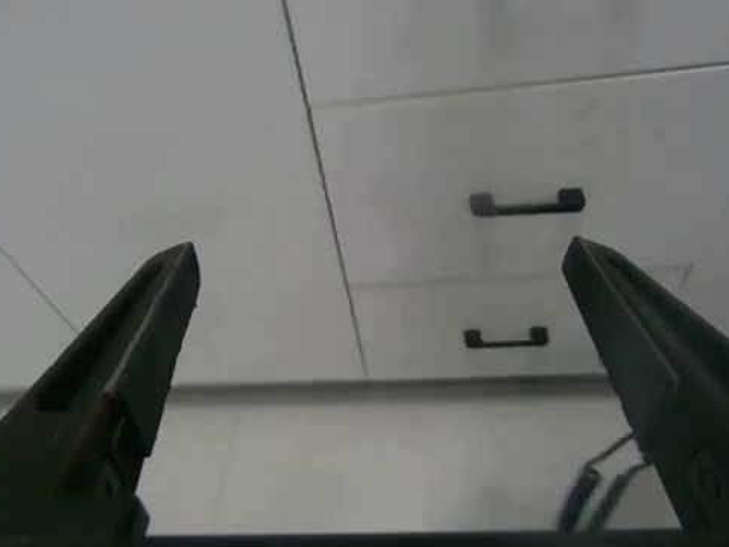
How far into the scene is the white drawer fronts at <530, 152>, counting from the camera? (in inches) 17.2 in
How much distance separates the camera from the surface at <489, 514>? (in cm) 68.7 cm
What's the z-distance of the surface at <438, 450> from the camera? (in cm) 75.2 cm
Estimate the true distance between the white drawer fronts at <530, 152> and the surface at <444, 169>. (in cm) 7.5 cm
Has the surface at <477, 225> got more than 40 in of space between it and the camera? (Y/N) N
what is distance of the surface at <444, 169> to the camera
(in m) 0.450 m
